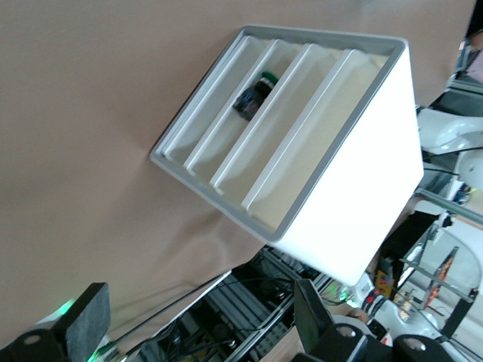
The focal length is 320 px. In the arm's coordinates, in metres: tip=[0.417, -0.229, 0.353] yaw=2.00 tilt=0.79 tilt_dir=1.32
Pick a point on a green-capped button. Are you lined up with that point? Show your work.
Green-capped button: at (255, 95)
Spot straight below the gripper: (42, 105)
Gap right in the picture: about 0.272 m
Gap up in the picture: about -0.019 m (measured in the arm's xy plane; from this camera angle, the point appears above the landing spot)
Picture right, in the arm's axes = (cos(yaw), sin(yaw)) = (cos(2.00), sin(2.00)) = (-0.416, 0.909)
Picture up, in the arm's axes = (-sin(yaw), cos(yaw)) = (-0.909, -0.416)
Move = gap right * picture right + gap up * picture up = 0.272 * (-0.416, 0.909) + (-0.019) * (-0.909, -0.416) = (-0.096, 0.255) m
Target = tip + move = (0.417, -0.229) + (-0.096, 0.255) = (0.321, 0.026) m
Distance to move = sqrt((-0.096)^2 + 0.255^2) = 0.272 m
Lined up (within 0.02 m)? 0.272 >= 0.02, so no
